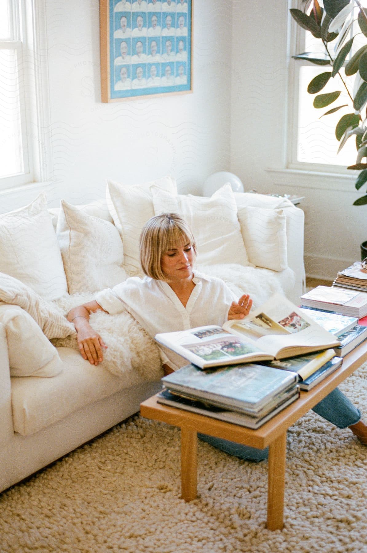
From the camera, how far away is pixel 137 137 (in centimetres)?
335

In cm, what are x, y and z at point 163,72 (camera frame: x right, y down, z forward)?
(-11, -110, 340)

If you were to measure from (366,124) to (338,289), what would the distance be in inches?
43.1

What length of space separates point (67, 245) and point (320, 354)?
121 cm

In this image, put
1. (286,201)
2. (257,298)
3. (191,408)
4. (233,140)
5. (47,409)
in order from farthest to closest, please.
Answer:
(233,140) > (286,201) > (257,298) > (47,409) > (191,408)

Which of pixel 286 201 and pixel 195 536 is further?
pixel 286 201

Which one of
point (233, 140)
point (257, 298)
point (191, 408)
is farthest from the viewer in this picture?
point (233, 140)

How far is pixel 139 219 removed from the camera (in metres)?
2.87

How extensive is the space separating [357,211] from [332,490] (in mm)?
2304

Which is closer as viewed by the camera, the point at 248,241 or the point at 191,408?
the point at 191,408

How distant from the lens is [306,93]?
388cm

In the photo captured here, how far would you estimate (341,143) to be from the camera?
10.3 ft

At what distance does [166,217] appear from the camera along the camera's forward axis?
205 cm

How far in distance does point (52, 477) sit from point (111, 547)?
384 millimetres

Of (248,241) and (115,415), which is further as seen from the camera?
(248,241)

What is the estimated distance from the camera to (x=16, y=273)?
2295 mm

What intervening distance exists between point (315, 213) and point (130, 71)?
4.94 ft

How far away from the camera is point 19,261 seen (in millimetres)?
2312

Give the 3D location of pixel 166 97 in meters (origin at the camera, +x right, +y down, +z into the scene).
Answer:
(-0.10, -0.99, 3.49)

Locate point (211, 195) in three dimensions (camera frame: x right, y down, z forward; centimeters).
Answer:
(16, -46, 363)

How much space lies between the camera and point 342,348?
1.85 meters

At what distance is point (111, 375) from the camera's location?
2.07m

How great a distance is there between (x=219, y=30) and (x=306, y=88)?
0.63 metres
